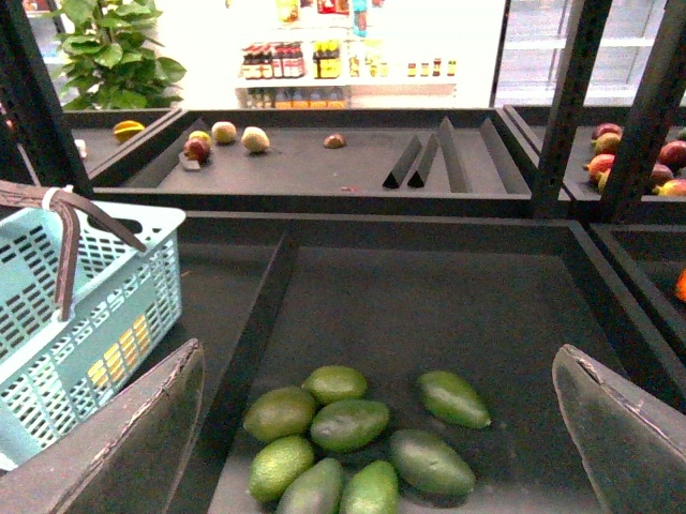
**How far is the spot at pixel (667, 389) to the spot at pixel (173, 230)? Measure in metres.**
0.694m

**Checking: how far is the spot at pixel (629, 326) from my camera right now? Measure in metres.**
0.625m

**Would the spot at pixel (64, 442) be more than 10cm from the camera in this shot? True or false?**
false

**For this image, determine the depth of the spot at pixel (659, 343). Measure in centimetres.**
57.9cm

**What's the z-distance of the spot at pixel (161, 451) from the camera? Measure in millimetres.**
80mm

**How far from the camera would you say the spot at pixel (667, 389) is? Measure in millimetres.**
539mm

